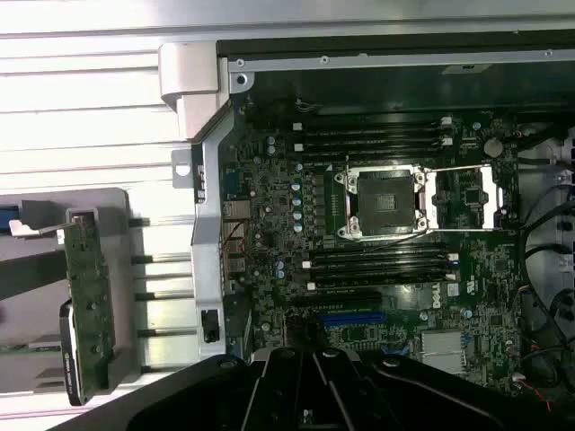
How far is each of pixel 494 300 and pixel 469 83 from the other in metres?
0.23

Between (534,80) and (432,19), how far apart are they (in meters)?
0.14

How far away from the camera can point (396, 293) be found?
0.36 meters

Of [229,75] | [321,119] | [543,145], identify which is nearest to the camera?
[229,75]

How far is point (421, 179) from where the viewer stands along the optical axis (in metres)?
0.36

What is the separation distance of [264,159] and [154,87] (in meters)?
0.14

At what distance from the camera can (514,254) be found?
36.8 cm

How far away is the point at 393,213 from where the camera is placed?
360 millimetres

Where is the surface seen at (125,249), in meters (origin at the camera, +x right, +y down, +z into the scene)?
(-0.170, 0.031, 0.371)

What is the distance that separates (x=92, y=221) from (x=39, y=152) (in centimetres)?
11.6

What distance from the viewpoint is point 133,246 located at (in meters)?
0.37

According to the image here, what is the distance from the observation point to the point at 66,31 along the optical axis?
364 millimetres

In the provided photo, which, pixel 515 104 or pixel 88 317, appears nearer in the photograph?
pixel 88 317

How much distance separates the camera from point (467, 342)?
366 mm

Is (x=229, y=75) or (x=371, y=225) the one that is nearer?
(x=229, y=75)

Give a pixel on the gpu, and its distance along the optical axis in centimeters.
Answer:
(88, 306), 31.0 centimeters

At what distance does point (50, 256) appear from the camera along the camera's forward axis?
0.34 m

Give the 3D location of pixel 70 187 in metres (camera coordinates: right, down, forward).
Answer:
(-0.229, -0.034, 0.371)
